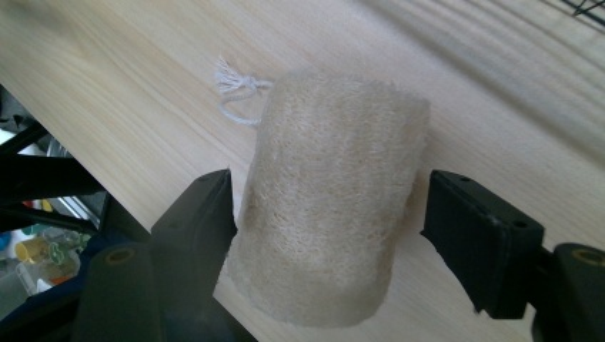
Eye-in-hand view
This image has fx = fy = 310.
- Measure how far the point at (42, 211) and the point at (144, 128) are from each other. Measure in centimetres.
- 133.4 centimetres.
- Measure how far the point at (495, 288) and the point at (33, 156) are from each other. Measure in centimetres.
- 48.2 centimetres.
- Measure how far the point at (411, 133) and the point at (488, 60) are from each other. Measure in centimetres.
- 5.9 centimetres.
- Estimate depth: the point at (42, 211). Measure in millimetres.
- 1171 millimetres.
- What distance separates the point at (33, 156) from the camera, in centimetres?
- 37.5 centimetres.
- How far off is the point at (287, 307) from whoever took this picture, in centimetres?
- 9.0 centimetres.
